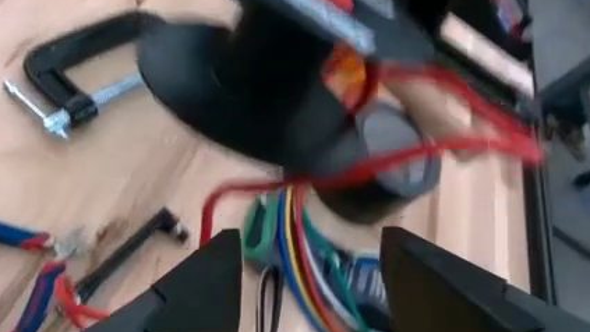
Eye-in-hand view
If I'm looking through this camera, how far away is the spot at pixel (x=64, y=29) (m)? Approximately 0.399 m.
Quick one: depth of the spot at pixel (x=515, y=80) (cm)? 76.9 cm or so.
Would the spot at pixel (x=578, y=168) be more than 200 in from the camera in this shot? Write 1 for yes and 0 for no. 0
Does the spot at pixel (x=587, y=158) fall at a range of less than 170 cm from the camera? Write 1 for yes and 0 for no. 0
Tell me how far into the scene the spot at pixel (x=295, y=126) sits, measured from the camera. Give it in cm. Roughly 13.0 cm.
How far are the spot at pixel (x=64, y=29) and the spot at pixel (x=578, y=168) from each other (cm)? They're about 282.8 cm apart.
